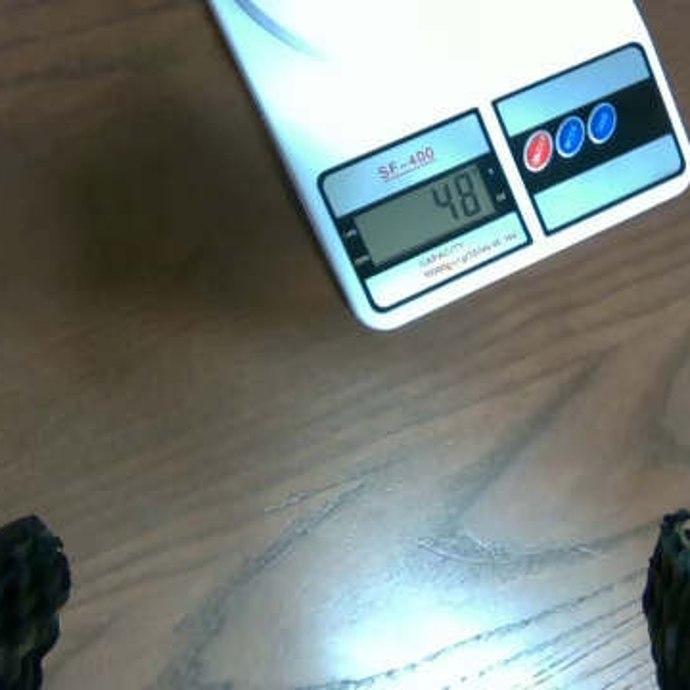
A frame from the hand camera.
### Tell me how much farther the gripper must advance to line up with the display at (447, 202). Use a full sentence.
Only counting the approach direction, the display at (447, 202) is forward of the fingertip plane by 16.0 centimeters.

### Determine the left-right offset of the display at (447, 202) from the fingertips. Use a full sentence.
The side-to-side move that centers the gripper on the display at (447, 202) is 3.2 centimeters right.

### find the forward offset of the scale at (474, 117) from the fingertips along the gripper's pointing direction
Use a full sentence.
In the pointing direction, the distance still to close between the jaws and the scale at (474, 117) is 17.5 centimeters.

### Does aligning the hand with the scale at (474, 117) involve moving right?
Yep

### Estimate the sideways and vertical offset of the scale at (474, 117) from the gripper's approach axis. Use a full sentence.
The sideways and vertical offset from the gripper's axis to the scale at (474, 117) is 4.2 centimeters right and 4.6 centimeters up.

